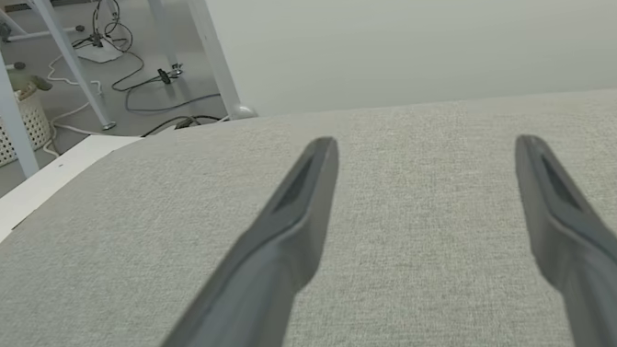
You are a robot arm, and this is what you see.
farther-by point (512, 25) vs point (260, 282) = 46.2 centimeters
point (470, 153) rearward offset from point (506, 309) = 10.3 centimeters
lens-to-point (353, 262) distance = 26.6 centimeters
estimated depth of point (174, 282) = 29.7 centimeters
